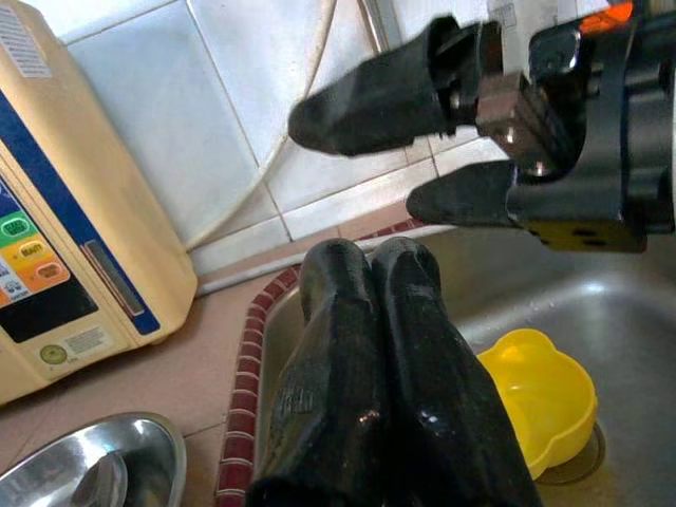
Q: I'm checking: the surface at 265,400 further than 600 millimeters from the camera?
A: no
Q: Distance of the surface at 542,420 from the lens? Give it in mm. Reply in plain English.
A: Close to 345 millimeters.
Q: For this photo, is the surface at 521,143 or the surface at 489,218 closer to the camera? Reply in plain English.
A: Closer: the surface at 521,143
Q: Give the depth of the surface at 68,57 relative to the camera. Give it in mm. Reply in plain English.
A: It's roughly 353 millimeters from the lens.
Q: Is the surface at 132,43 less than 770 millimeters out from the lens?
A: yes
